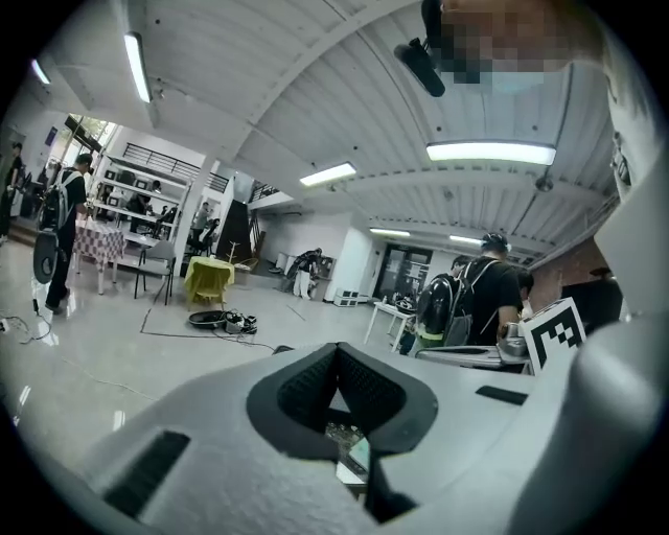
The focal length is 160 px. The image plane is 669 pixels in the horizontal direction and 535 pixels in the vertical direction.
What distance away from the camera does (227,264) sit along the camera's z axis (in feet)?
6.383

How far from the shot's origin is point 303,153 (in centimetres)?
242.1

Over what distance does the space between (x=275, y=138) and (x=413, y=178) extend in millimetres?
2188

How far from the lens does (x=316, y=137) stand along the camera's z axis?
196.0cm

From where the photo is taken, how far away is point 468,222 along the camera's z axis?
2.841 m

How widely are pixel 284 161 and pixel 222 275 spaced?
251.9 cm

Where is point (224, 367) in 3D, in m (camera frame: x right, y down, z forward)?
(-0.987, 0.913, 1.093)

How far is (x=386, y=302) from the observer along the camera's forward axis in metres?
2.592

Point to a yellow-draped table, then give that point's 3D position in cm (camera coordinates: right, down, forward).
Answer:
(208, 277), at (-189.8, 18.1, 200.2)

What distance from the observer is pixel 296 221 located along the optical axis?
6.010 metres

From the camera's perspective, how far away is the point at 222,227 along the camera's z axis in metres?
4.577

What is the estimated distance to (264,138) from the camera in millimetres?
2155

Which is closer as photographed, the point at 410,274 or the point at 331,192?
the point at 331,192

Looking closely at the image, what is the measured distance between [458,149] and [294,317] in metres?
3.312

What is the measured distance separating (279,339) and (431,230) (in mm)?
4129

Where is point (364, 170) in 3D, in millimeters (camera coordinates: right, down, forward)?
(527, -1686, 2529)

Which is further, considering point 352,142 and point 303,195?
point 303,195

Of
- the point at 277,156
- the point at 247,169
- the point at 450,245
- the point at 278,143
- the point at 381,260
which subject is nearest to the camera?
the point at 278,143
